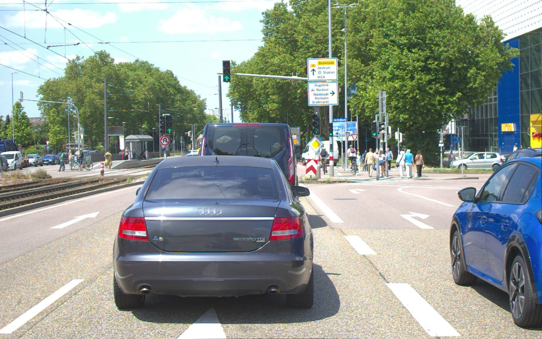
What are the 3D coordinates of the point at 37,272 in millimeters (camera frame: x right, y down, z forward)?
(-2843, 1295, 11845)

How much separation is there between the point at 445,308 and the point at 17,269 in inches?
221

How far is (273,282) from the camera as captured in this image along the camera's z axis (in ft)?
26.4

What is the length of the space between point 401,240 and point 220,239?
8.42 m

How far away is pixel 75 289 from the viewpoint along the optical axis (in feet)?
33.7

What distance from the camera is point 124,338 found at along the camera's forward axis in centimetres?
775

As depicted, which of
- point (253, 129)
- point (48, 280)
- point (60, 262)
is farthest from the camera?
point (253, 129)

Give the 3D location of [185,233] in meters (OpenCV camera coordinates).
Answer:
(-0.70, 0.56, 8.17)

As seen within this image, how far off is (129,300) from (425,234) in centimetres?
948

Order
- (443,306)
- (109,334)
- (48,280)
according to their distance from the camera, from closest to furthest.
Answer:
(109,334) → (443,306) → (48,280)

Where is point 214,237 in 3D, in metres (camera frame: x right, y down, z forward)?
(-0.47, 0.60, 8.26)

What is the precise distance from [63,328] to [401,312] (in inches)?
122

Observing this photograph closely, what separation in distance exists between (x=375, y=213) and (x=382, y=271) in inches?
427

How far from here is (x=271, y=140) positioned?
66.6ft

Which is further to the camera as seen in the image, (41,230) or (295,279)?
(41,230)

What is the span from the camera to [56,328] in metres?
8.16

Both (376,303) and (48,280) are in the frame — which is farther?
(48,280)

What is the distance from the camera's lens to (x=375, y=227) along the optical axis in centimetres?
1878

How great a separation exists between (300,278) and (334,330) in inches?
20.8

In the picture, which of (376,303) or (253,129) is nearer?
(376,303)

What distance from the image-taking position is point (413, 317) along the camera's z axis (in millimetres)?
8696

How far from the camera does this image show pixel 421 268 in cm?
1228

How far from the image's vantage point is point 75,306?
927 cm
